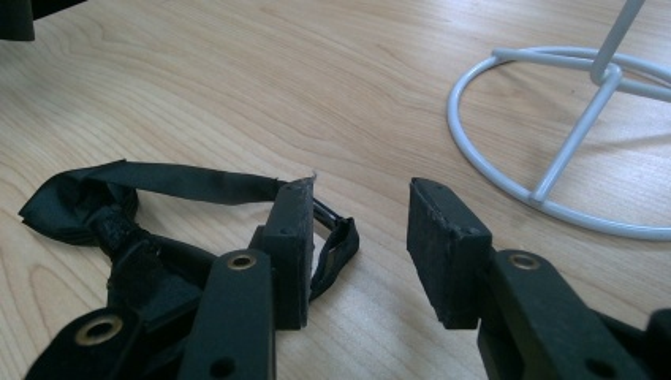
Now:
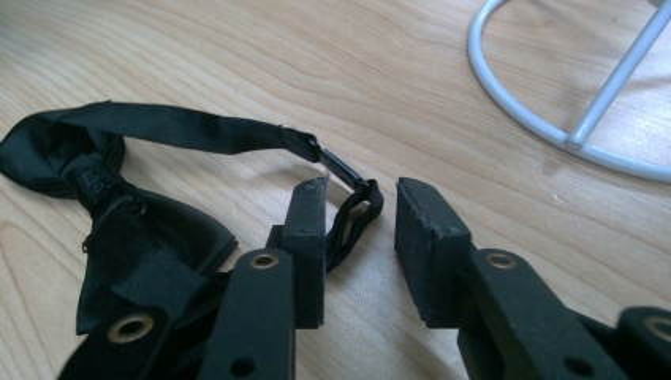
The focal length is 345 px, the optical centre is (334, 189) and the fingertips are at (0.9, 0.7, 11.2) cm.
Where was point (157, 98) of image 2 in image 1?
[175, 155]
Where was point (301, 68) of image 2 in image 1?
[302, 130]
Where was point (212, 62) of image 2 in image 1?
[225, 123]
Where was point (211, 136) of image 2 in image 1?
[217, 188]
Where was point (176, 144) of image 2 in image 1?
[186, 196]
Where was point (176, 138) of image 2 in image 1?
[185, 191]
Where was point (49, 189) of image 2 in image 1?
[73, 237]
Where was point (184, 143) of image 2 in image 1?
[193, 195]
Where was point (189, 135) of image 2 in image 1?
[197, 188]
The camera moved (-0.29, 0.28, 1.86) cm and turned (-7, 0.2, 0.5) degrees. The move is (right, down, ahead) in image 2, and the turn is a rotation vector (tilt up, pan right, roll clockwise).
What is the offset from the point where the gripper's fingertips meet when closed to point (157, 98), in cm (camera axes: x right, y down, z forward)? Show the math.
Same point in image 1: (175, 155)
Lens distortion: small
Without the rotation = (175, 155) rotated by (7, -0.2, -0.5) degrees = (170, 113)
Parallax in y = 113 - 98 = 15 px
Pixels from centre = 113 - 189 = -76 px
Depth = (focal length * move down - pixels from centre * move ahead) / parallax = (345 * 0.28 - (-76) * 1.86) / 15 = (96.6 - (-141.36)) / 15 = 237.96 / 15 = 15.9 cm
Right of the camera = (x - centre x) * depth / focal length = (157 - 334) * 15.9 / 345 = -8.2 cm
Down from the camera = (y - centre y) * depth / focal length = (98 - 189) * 15.9 / 345 = -4.2 cm
From the fingertips = (right, down, depth) - fingertips = (-8.2, -4.2, 15.9) - (0.9, 0.7, 11.2) = (-9.1, -4.9, 4.7) cm
Between the fingers? no
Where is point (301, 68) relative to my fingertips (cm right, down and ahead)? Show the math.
Same point in image 1: (302, 130)
Lens distortion: small
Without the rotation = (302, 130) rotated by (7, -0.2, -0.5) degrees = (299, 86)
Parallax in y = 86 - 68 = 18 px
Pixels from centre = 86 - 189 = -103 px
Depth = (focal length * move down - pixels from centre * move ahead) / parallax = (345 * 0.28 - (-103) * 1.86) / 18 = (96.6 - (-191.58)) / 18 = 288.18 / 18 = 16.0 cm
Right of the camera = (x - centre x) * depth / focal length = (301 - 334) * 16.0 / 345 = -1.5 cm
Down from the camera = (y - centre y) * depth / focal length = (68 - 189) * 16.0 / 345 = -5.6 cm
From the fingertips = (right, down, depth) - fingertips = (-1.5, -5.6, 16.0) - (0.9, 0.7, 11.2) = (-2.4, -6.3, 4.8) cm
Between the fingers? no
